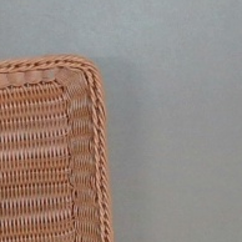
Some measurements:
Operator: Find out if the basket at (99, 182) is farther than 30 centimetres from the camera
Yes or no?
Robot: yes
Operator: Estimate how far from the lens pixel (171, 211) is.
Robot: Roughly 65.5 centimetres from the viewpoint.
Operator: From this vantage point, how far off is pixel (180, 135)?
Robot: 64.6 centimetres from the camera.
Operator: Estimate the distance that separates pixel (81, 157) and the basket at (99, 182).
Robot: Just about 4.5 centimetres.
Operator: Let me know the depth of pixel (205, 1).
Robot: 63.1 centimetres.
